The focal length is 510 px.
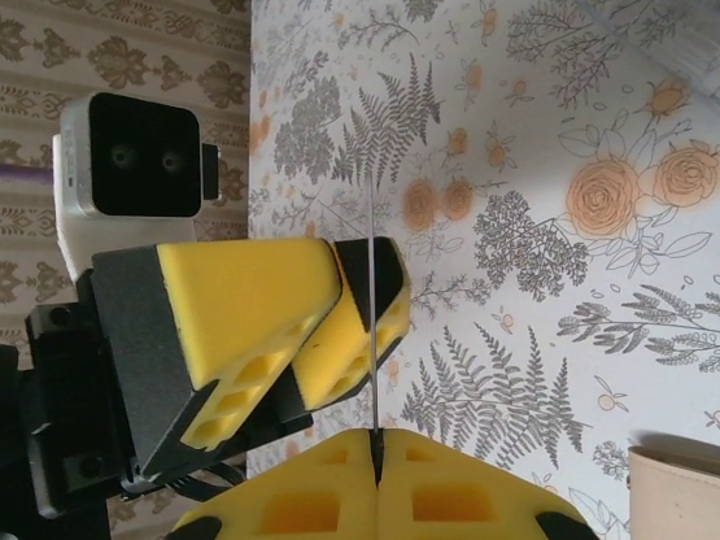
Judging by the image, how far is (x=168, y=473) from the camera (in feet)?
0.445

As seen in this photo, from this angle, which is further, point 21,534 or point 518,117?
point 518,117

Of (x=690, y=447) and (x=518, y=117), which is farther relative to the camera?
(x=518, y=117)

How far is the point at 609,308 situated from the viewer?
0.252 meters

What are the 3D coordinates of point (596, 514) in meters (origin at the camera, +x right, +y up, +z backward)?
(0.121, -0.126, -0.257)

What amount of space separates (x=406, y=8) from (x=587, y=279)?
0.262 meters

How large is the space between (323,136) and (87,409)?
40.3 cm

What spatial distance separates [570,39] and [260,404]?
9.75 inches

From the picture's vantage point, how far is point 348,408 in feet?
1.509

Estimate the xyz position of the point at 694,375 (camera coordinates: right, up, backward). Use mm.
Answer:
(147, -47, -219)

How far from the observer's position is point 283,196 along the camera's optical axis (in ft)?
1.915

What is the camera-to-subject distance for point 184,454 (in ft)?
0.438

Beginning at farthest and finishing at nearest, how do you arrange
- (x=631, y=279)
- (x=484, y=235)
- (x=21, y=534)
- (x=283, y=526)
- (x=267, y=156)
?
(x=267, y=156), (x=484, y=235), (x=631, y=279), (x=21, y=534), (x=283, y=526)

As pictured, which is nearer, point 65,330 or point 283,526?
point 283,526

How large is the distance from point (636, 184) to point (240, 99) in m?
0.624

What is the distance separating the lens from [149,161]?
180mm

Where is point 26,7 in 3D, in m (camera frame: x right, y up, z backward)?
(-0.395, 0.311, -0.598)

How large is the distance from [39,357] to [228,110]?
0.644 metres

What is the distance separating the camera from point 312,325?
0.119m

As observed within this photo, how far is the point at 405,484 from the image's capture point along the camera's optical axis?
0.070 m

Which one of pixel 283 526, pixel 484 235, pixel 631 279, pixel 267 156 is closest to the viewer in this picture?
pixel 283 526

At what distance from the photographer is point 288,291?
0.115m

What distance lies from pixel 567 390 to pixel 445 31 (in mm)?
254
